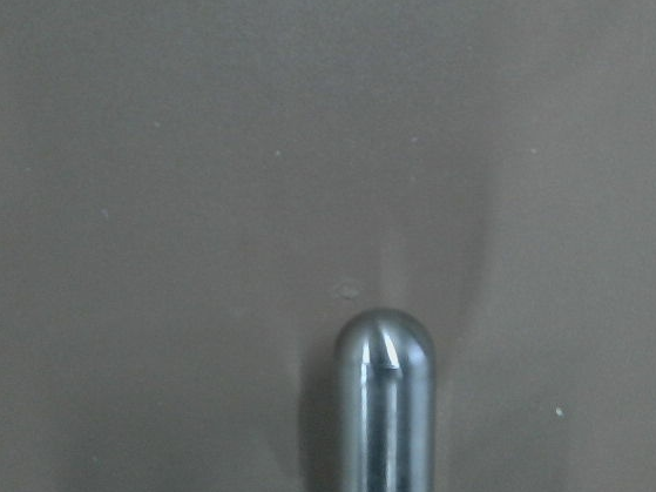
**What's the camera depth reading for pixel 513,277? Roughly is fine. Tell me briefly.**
Approximately 7 inches.

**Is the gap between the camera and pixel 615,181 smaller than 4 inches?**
no

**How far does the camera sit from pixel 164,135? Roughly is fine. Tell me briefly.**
Maybe 6 inches.

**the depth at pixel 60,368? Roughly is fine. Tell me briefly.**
Approximately 6 inches.

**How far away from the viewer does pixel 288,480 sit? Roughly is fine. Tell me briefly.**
It's 7 inches away.

